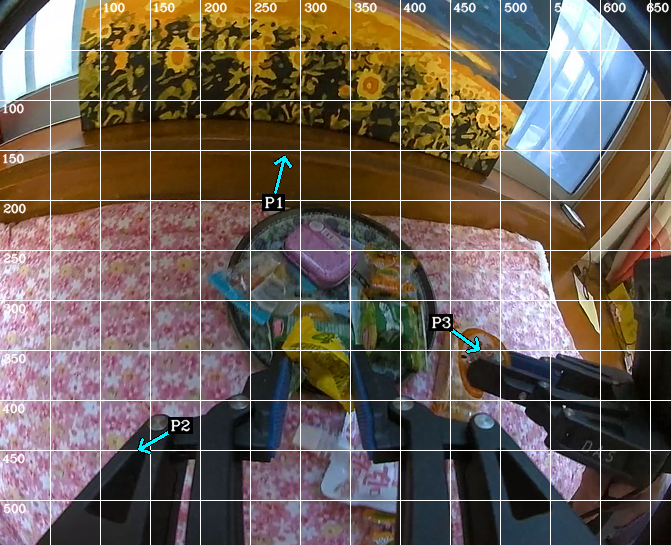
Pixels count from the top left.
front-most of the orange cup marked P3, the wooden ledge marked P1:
the orange cup
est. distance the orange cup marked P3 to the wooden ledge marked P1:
20.1 centimetres
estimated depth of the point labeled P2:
4.7 centimetres
